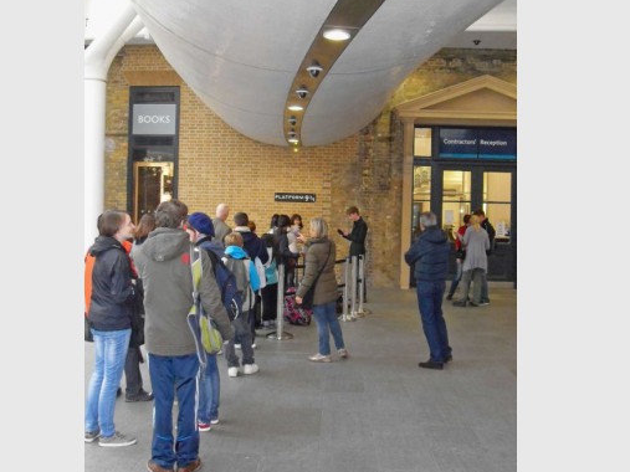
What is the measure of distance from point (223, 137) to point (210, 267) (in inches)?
430

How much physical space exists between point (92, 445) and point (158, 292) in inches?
56.2

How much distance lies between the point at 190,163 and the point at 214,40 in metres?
8.92

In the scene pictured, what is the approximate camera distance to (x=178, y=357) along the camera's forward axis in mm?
3987

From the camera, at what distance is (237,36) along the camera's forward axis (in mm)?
5717

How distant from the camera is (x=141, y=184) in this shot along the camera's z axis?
15.1 m

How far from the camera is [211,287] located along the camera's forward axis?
4.08 meters

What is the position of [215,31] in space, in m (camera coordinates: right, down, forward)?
(-0.88, -1.80, 5.67)

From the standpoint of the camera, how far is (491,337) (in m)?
9.06

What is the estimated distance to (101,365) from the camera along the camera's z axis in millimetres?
4607

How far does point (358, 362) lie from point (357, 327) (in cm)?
232

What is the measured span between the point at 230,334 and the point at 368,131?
1106 cm

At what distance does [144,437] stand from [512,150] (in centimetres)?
1249

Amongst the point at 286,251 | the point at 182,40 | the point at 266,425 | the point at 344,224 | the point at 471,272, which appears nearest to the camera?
the point at 266,425

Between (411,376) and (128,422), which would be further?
(411,376)

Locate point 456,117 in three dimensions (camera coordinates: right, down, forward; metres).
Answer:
(3.17, -2.66, 14.53)

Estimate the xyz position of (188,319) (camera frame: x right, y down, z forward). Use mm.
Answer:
(-779, 516, 3962)

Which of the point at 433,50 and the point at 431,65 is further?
the point at 431,65

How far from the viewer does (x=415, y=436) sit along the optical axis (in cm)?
490

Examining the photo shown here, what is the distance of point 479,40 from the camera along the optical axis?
45.9 ft

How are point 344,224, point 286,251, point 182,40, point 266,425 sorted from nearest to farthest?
point 266,425, point 182,40, point 286,251, point 344,224

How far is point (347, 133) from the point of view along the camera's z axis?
13381 mm

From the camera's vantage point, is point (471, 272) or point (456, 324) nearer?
point (456, 324)
